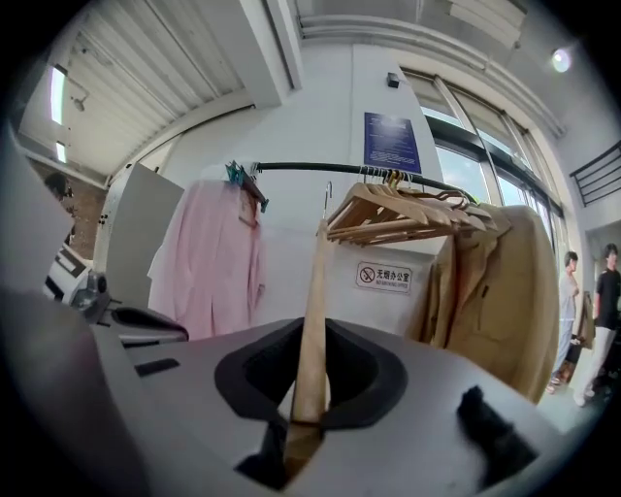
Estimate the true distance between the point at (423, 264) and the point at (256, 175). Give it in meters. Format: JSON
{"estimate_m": 0.771}
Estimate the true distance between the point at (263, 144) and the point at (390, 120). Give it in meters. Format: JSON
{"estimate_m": 0.811}
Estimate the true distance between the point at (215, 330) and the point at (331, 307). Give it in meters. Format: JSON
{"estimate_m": 0.436}
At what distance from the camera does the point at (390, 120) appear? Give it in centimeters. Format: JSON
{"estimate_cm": 65.7}
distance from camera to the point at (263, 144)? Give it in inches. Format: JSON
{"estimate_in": 32.3}
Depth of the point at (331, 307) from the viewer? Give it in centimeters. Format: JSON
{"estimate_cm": 59.1}
